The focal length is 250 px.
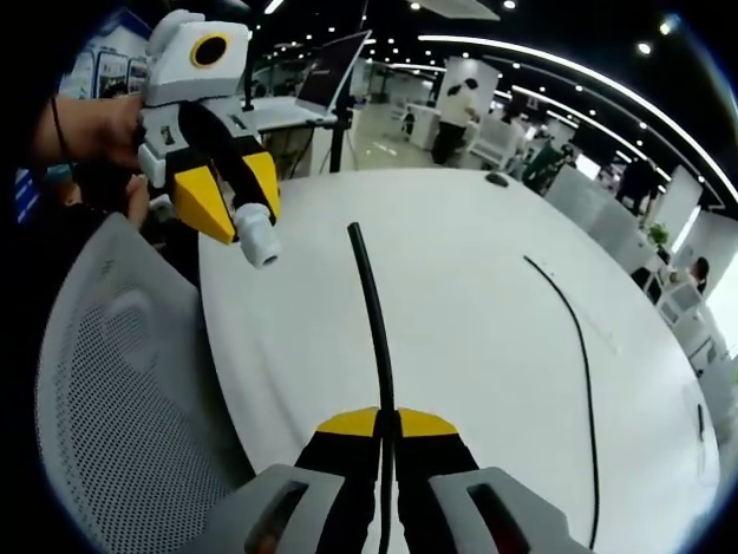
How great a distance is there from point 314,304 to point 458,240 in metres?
0.305

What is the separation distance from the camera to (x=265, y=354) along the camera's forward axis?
23.9 cm

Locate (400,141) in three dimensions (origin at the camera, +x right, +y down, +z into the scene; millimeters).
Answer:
(567, -2522, 4126)

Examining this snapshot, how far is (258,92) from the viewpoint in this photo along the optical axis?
3.628 m

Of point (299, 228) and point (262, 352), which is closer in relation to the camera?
point (262, 352)

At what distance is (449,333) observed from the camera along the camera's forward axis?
0.295 m

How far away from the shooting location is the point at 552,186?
2.849 feet

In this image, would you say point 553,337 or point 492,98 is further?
point 492,98

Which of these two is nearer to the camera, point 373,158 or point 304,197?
point 304,197

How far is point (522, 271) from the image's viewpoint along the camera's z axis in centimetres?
42.6

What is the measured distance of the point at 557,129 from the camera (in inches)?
138.47

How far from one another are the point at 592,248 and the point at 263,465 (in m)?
1.060

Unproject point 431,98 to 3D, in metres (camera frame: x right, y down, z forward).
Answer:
(1.356, -4.048, 4.472)

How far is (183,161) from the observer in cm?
9.7

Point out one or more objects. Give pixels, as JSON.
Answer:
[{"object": "cable gland", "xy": [259, 245]}]

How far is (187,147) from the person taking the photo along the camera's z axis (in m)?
0.101

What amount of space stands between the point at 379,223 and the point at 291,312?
9.57 inches

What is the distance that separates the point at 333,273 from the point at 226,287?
150 millimetres
